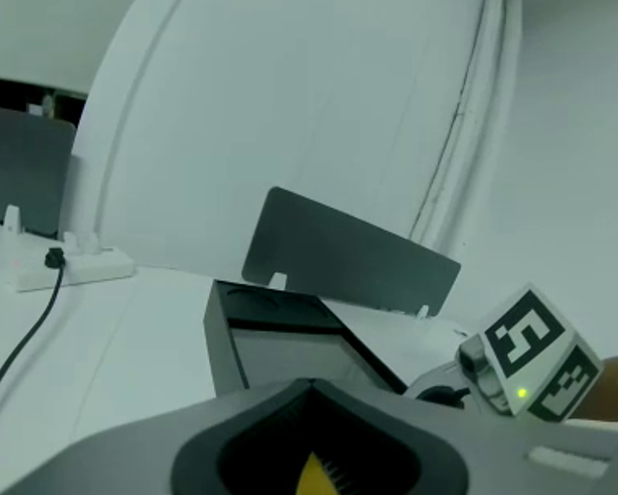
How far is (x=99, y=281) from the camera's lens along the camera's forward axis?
352 millimetres

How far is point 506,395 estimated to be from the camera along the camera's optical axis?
0.390ft

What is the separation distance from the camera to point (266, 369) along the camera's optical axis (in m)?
0.240

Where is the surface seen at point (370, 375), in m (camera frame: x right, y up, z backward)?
(0.081, -0.168, -0.293)

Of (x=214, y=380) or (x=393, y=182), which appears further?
(x=393, y=182)

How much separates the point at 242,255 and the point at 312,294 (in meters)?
0.221

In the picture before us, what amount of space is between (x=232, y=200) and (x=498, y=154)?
43.64 inches

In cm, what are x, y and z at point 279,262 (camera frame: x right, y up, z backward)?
(-7.2, -3.6, -59.5)

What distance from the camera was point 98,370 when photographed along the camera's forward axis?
200 millimetres

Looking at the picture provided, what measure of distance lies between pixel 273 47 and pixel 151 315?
27.02 inches

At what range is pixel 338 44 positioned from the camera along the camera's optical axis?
0.604 m

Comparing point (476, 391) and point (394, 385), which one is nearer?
point (476, 391)

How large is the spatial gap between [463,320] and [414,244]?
486 mm

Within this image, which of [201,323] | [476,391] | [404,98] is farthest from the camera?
[404,98]

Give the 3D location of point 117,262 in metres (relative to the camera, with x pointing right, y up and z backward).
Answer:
(-0.361, -0.025, -0.393)

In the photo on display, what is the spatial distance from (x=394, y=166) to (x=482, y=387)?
0.752 meters

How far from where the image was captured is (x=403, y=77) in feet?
2.317

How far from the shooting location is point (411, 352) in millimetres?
531

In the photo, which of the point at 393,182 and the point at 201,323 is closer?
the point at 201,323

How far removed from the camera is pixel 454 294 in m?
0.935

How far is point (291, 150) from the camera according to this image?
642 millimetres

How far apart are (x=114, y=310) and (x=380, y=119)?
831 mm

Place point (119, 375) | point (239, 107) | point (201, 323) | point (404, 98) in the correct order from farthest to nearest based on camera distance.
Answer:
point (404, 98)
point (239, 107)
point (201, 323)
point (119, 375)
